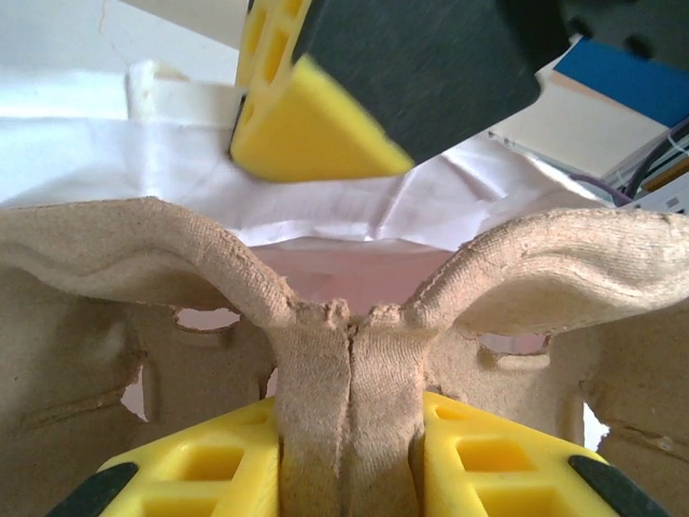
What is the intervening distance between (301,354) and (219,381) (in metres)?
0.05

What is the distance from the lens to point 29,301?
0.318ft

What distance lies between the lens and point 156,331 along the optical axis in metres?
0.11

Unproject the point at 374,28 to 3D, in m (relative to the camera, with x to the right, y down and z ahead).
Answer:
(0.005, -0.039, 0.072)

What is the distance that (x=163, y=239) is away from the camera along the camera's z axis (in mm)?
73

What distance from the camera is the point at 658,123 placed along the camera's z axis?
62.3 centimetres

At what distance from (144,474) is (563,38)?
11.2 cm

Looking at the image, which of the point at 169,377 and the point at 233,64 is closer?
the point at 169,377

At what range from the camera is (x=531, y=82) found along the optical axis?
3.53 inches

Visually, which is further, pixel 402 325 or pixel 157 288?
pixel 157 288

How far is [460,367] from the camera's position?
0.338 ft

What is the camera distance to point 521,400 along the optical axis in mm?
111

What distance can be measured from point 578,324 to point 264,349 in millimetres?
74

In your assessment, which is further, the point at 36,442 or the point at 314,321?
the point at 36,442

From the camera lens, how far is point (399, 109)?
0.275 ft

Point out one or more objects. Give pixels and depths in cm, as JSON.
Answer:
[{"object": "moulded pulp cup carrier", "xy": [350, 357], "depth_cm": 6.7}]

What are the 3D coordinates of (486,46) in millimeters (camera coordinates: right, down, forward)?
(27, -41, 81)

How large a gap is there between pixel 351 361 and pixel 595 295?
1.97 inches
